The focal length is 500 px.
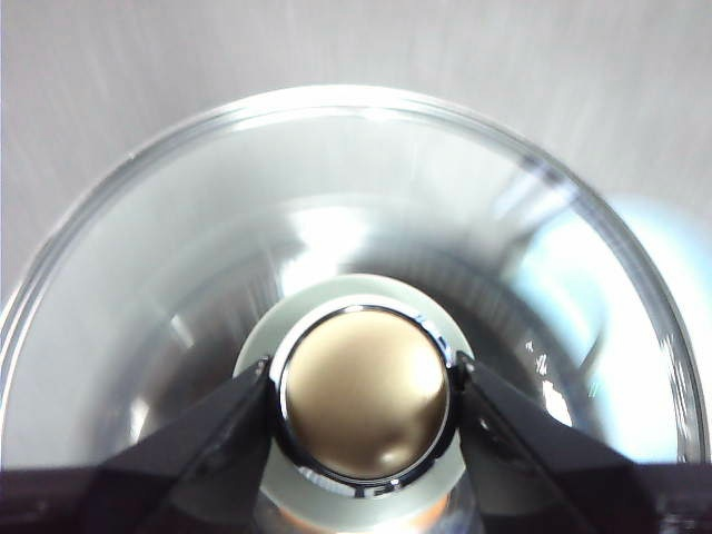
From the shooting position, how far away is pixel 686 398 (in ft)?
0.57

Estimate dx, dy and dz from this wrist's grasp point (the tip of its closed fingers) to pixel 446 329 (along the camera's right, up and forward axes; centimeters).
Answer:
(2.3, 0.9, 0.9)

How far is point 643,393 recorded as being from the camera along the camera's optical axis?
0.632 ft

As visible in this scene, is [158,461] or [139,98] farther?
[139,98]

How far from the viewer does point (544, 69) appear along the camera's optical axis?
0.48 metres

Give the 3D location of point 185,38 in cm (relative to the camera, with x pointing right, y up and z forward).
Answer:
(-16.4, 21.0, 46.5)

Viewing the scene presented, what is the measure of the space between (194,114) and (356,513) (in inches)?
15.80

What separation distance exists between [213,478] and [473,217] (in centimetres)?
17.6

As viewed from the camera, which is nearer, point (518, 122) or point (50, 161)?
point (50, 161)

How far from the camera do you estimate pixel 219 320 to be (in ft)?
0.72

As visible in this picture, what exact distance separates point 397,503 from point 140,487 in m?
0.07

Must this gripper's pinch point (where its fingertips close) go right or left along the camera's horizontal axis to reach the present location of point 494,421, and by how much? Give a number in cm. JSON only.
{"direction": "right", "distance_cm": 2.5}

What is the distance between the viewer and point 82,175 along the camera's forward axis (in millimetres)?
413

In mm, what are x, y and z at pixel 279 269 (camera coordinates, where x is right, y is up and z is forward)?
(-38, -1, 226)

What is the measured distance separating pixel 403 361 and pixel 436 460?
0.02 meters

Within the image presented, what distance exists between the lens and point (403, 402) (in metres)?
0.10

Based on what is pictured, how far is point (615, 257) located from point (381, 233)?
3.87 inches

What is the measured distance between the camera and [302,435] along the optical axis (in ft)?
0.34

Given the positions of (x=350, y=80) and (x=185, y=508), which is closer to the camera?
(x=185, y=508)

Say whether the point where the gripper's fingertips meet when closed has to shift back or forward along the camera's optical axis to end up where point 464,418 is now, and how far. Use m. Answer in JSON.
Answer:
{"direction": "back", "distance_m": 0.019}

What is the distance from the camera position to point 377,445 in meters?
0.10

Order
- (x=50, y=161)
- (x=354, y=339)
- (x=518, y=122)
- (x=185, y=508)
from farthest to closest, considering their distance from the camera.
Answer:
1. (x=518, y=122)
2. (x=50, y=161)
3. (x=354, y=339)
4. (x=185, y=508)

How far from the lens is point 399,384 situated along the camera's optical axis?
10.6cm

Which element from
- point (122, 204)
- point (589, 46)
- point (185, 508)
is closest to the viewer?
point (185, 508)

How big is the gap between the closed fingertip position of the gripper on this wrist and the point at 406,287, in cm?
3.0

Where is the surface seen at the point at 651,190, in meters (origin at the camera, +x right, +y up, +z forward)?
(0.250, 0.067, 0.444)

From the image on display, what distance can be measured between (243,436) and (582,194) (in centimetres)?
18.0
